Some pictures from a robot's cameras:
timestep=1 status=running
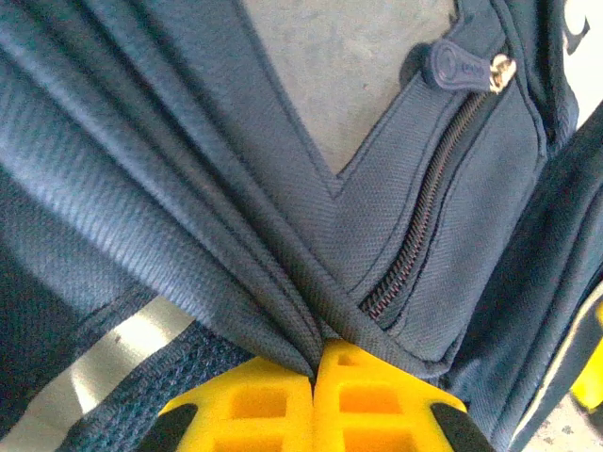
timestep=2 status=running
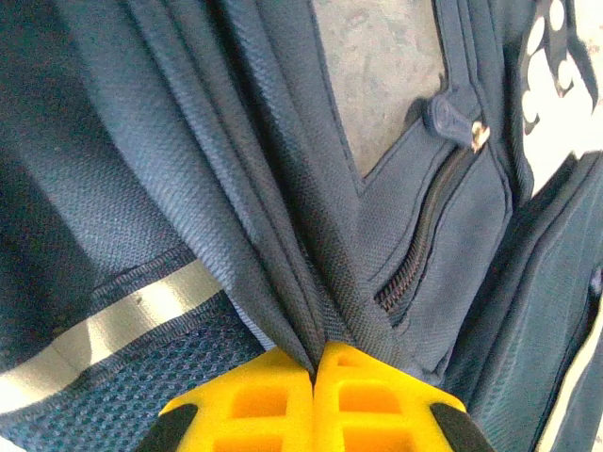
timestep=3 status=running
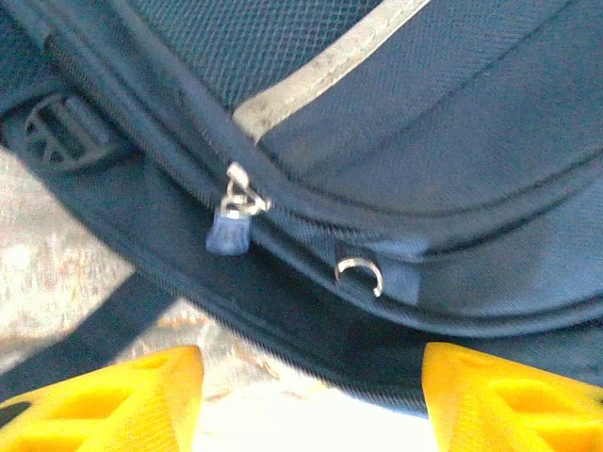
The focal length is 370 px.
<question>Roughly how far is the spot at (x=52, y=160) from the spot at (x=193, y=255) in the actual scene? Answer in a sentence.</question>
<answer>Measured in 3D, the distance from the spot at (x=52, y=160) to the spot at (x=193, y=255) is 6.5 centimetres.</answer>
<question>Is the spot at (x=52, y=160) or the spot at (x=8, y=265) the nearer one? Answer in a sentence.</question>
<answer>Of the two, the spot at (x=52, y=160) and the spot at (x=8, y=265), the one nearest the camera is the spot at (x=52, y=160).</answer>
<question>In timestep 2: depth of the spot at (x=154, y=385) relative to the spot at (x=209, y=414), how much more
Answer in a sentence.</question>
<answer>Along the optical axis, the spot at (x=154, y=385) is offset behind the spot at (x=209, y=414) by 3.9 centimetres.</answer>
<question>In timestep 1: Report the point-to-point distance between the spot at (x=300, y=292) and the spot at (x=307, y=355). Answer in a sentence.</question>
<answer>The real-world distance between the spot at (x=300, y=292) and the spot at (x=307, y=355) is approximately 1.4 centimetres.</answer>
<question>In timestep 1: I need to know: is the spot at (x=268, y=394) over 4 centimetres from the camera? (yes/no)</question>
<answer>Yes.</answer>
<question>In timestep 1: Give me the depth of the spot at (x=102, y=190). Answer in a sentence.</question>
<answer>The z-distance from the camera to the spot at (x=102, y=190) is 6.5 centimetres.</answer>
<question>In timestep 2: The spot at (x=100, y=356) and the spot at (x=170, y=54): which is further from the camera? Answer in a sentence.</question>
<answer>Between the spot at (x=100, y=356) and the spot at (x=170, y=54), the object deeper in the scene is the spot at (x=100, y=356).</answer>
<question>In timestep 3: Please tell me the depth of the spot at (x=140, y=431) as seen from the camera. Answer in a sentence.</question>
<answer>Relative to the camera, the spot at (x=140, y=431) sits at a depth of 6.2 centimetres.</answer>
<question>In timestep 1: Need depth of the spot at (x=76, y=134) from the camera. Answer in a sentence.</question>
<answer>The spot at (x=76, y=134) appears at a camera distance of 6.4 centimetres.</answer>
